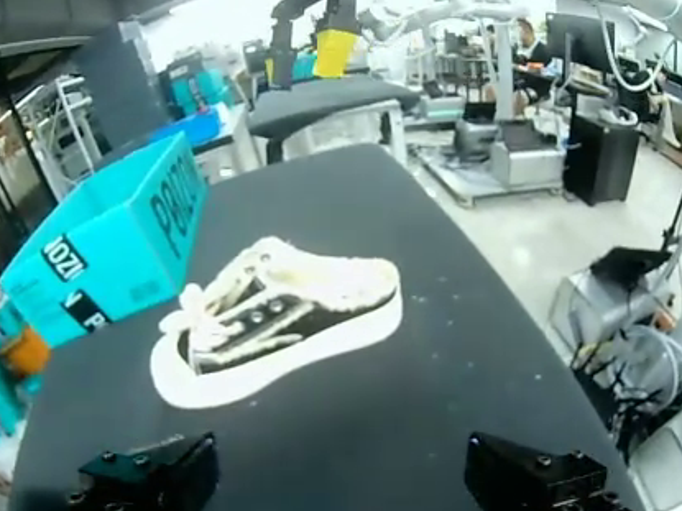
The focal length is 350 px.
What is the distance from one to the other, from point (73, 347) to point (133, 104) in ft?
4.947

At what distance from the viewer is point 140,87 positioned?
4.570 ft

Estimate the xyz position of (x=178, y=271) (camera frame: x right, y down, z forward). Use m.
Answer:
(-0.233, 0.016, 0.462)

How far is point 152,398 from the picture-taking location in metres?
0.314

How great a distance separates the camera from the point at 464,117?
227.6cm

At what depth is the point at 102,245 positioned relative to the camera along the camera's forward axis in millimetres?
373

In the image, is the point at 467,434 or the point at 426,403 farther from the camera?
the point at 426,403

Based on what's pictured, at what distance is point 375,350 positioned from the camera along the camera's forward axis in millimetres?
320

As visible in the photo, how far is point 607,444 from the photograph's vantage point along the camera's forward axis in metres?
0.192

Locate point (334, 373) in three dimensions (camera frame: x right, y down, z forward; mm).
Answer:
(-6, 108, 306)

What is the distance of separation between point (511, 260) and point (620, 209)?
1.121 m

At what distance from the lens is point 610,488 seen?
0.161m

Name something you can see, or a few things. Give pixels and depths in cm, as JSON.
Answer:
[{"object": "shoe", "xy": [271, 316], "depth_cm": 27.2}]

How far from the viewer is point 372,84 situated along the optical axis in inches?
64.70

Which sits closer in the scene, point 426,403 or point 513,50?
point 426,403

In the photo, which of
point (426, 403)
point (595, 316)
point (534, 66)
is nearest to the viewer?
point (426, 403)

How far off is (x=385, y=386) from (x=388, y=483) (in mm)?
89

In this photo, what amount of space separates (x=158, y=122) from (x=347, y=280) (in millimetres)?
1679
